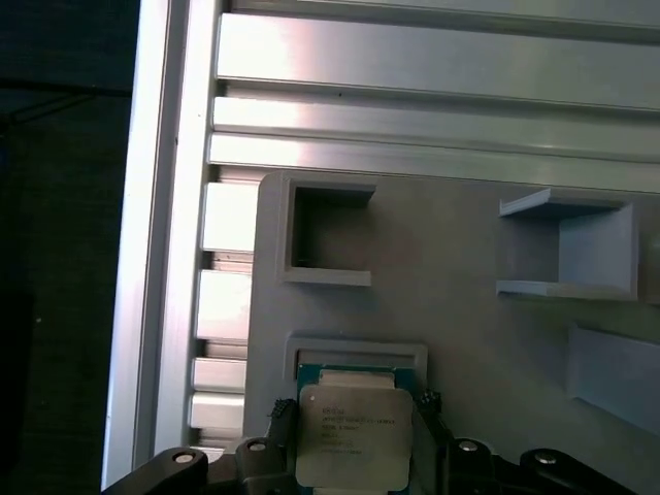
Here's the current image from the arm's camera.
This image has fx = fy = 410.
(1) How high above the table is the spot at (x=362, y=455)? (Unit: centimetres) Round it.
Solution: Its height is 3 cm.
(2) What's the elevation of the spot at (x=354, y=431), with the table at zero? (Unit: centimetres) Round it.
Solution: Its height is 4 cm.
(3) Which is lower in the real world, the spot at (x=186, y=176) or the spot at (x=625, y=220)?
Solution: It's the spot at (x=186, y=176).
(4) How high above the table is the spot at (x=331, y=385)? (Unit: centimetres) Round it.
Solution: Its height is 3 cm.
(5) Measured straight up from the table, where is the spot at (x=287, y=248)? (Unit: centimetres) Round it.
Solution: Its height is 5 cm.
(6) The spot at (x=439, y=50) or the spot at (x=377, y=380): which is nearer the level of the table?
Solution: It's the spot at (x=439, y=50).
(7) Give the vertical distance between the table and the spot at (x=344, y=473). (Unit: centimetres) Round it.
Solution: Its height is 3 cm.
